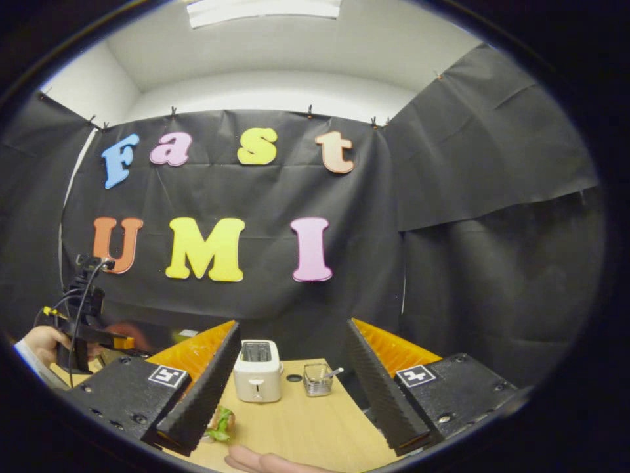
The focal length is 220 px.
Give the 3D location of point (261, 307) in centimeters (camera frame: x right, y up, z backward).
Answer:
(-21.7, -34.0, -81.7)

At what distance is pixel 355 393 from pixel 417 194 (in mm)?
1156

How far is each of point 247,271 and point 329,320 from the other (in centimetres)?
43.8

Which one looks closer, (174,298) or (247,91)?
(174,298)

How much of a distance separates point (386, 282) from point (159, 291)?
3.420 feet

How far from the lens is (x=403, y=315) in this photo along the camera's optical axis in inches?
35.33

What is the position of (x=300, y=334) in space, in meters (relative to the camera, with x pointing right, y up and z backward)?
(-0.050, -0.486, -0.839)

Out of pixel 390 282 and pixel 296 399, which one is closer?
pixel 296 399

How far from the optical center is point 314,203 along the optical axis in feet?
3.17

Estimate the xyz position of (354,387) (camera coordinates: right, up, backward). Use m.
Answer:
(0.243, -0.867, -0.810)

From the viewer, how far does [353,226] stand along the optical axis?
0.98 meters

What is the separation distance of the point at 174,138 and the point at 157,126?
0.20 m

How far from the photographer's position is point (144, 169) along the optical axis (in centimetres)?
76.9

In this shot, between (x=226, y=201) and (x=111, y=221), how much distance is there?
2.068ft

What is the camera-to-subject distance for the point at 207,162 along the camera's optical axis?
0.89m

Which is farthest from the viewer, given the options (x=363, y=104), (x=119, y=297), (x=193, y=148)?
(x=363, y=104)

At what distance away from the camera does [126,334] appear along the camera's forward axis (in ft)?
1.87

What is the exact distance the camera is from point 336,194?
982 mm

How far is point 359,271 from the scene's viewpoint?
0.94 metres

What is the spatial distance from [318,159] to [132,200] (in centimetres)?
97.7

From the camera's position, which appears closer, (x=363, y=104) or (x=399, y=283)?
(x=399, y=283)

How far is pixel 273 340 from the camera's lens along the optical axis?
0.81 meters

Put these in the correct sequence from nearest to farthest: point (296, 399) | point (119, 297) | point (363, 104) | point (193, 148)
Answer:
point (296, 399) → point (119, 297) → point (193, 148) → point (363, 104)
